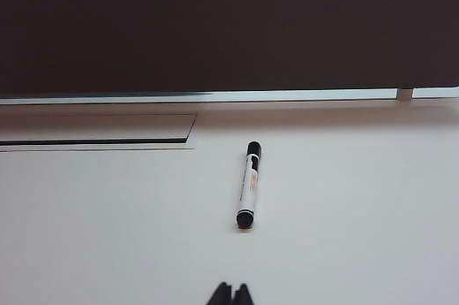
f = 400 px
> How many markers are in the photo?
One
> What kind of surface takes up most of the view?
A plain, pale flat surface
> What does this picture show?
A white and black marker lies on a pale, flat surface, with a dark panel across the top and dark gripper tips at the bottom edge.
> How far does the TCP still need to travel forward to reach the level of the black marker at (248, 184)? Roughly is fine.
0.26 m
